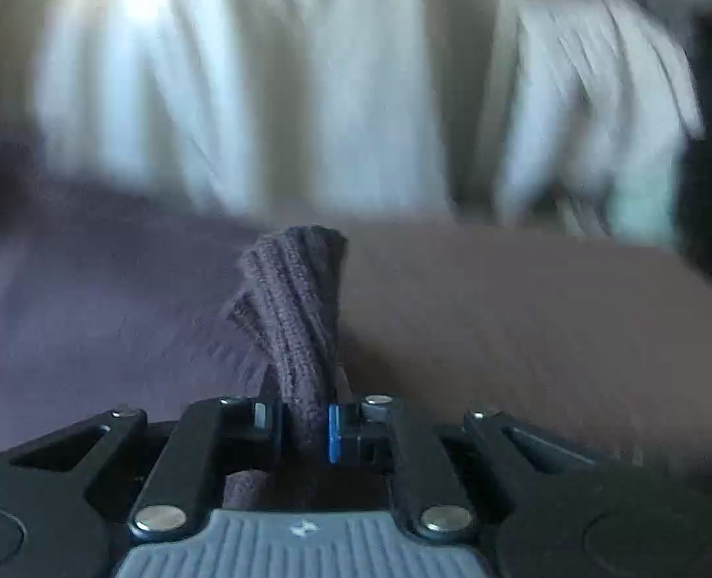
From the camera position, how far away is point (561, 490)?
6.7cm

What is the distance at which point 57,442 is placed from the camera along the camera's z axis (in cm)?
7.7

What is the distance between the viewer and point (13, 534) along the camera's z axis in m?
0.05

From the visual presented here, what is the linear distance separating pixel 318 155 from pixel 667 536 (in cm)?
91.5

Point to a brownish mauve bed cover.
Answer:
[525,304]

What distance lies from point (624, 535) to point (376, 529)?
0.120 ft

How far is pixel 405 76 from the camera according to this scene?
34.60 inches

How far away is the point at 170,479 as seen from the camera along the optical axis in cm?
6.9

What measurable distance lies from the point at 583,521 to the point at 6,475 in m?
0.09

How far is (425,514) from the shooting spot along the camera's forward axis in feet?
0.20

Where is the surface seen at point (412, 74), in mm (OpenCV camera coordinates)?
(117, -413, 878)

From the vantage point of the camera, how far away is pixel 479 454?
3.29 inches

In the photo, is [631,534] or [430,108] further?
[430,108]

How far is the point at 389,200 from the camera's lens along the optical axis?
96.1 centimetres

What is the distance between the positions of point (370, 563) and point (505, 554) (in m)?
0.02

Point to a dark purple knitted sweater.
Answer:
[295, 304]

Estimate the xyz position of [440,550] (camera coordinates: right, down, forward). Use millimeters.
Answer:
(12, 33, 56)

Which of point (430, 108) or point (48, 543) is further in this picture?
point (430, 108)
